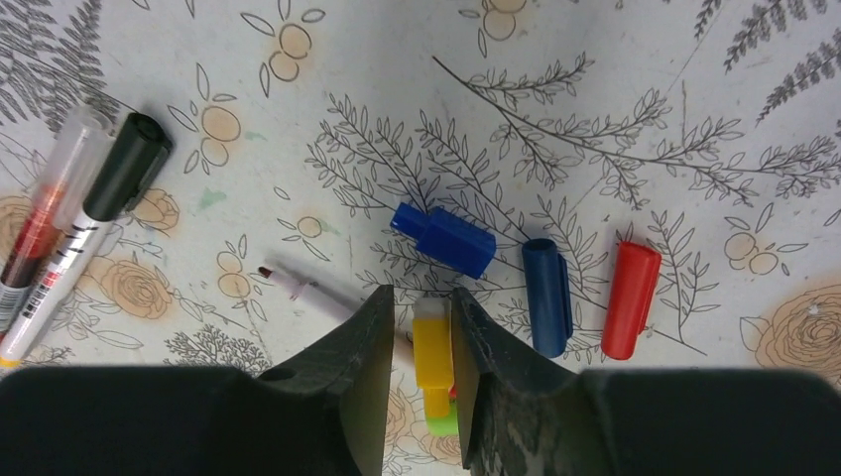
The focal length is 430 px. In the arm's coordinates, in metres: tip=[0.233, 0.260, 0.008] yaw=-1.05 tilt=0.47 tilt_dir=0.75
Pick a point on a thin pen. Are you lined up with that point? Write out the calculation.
Thin pen: at (299, 286)
Spot straight below the gripper: (421, 293)
Gap right in the picture ≈ -0.047 m
Gap up in the picture ≈ -0.003 m
Picture right, in the arm's axes = (cos(yaw), sin(yaw)) = (cos(-1.05), sin(-1.05)) = (0.498, -0.867)
Picture up, in the arm's axes = (-sin(yaw), cos(yaw)) = (0.867, 0.498)
Move = gap right × picture right + gap up × picture up = -0.047 × (0.498, -0.867) + (-0.003) × (0.867, 0.498) = (-0.026, 0.039) m
Goal = tip + move = (0.233, 0.260) + (-0.026, 0.039) = (0.207, 0.299) m
Length of the move = √((-0.026)² + 0.039²) = 0.047 m
Lined up (within 0.02 m)? 0.047 ≥ 0.02, so no
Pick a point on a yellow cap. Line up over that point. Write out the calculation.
Yellow cap: at (433, 351)
Spot straight below the gripper: (421, 293)
Gap right in the picture ≈ 0.005 m
Gap up in the picture ≈ -0.015 m
Picture right, in the arm's axes = (cos(yaw), sin(yaw)) = (cos(-1.05), sin(-1.05)) = (0.498, -0.867)
Picture up, in the arm's axes = (-sin(yaw), cos(yaw)) = (0.867, 0.498)
Move = gap right × picture right + gap up × picture up = 0.005 × (0.498, -0.867) + (-0.015) × (0.867, 0.498) = (-0.011, -0.012) m
Goal = tip + move = (0.233, 0.260) + (-0.011, -0.012) = (0.222, 0.248) m
Length of the move = √((-0.011)² + (-0.012)²) = 0.016 m
Already lined up (within 0.02 m)? 0.016 < 0.02, so yes
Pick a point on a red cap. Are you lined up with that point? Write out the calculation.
Red cap: at (630, 298)
Spot straight below the gripper: (421, 293)
Gap right in the picture ≈ 0.067 m
Gap up in the picture ≈ 0.004 m
Picture right, in the arm's axes = (cos(yaw), sin(yaw)) = (cos(-1.05), sin(-1.05)) = (0.498, -0.867)
Picture up, in the arm's axes = (-sin(yaw), cos(yaw)) = (0.867, 0.498)
Move = gap right × picture right + gap up × picture up = 0.067 × (0.498, -0.867) + 0.004 × (0.867, 0.498) = (0.037, -0.056) m
Goal = tip + move = (0.233, 0.260) + (0.037, -0.056) = (0.270, 0.204) m
Length of the move = √(0.037² + (-0.056)²) = 0.067 m
Lined up (within 0.02 m)? 0.067 ≥ 0.02, so no
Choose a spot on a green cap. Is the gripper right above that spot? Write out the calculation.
Green cap: at (441, 427)
Spot straight below the gripper: (421, 293)
Gap right in the picture ≈ 0.008 m
Gap up in the picture ≈ -0.059 m
Picture right, in the arm's axes = (cos(yaw), sin(yaw)) = (cos(-1.05), sin(-1.05)) = (0.498, -0.867)
Picture up, in the arm's axes = (-sin(yaw), cos(yaw)) = (0.867, 0.498)
Move = gap right × picture right + gap up × picture up = 0.008 × (0.498, -0.867) + (-0.059) × (0.867, 0.498) = (-0.047, -0.036) m
Goal = tip + move = (0.233, 0.260) + (-0.047, -0.036) = (0.186, 0.224) m
Length of the move = √((-0.047)² + (-0.036)²) = 0.059 m
Lined up (within 0.02 m)? 0.059 ≥ 0.02, so no
